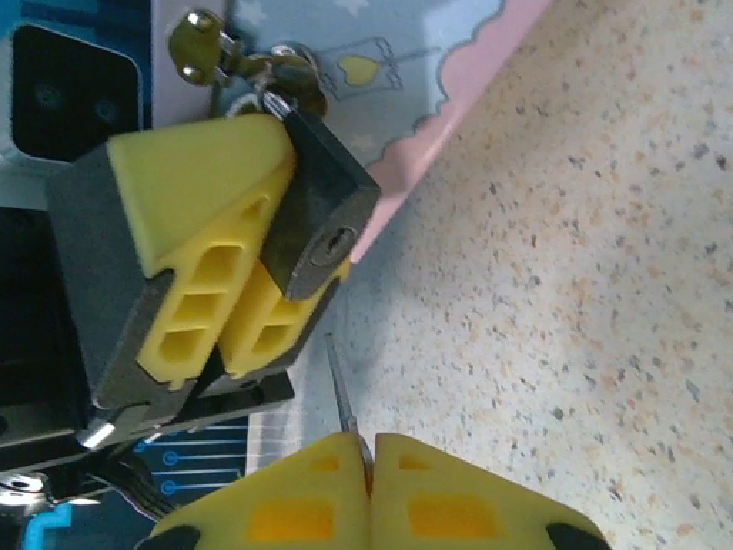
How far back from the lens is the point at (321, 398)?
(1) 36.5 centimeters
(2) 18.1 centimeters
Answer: (1)
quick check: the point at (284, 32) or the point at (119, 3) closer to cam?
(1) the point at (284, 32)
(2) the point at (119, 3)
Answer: (1)
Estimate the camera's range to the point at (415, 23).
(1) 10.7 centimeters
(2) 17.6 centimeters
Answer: (1)
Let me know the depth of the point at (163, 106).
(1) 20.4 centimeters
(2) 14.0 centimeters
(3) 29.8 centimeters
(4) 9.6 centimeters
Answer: (2)
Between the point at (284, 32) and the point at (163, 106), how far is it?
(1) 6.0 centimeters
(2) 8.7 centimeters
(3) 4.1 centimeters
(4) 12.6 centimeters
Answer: (3)
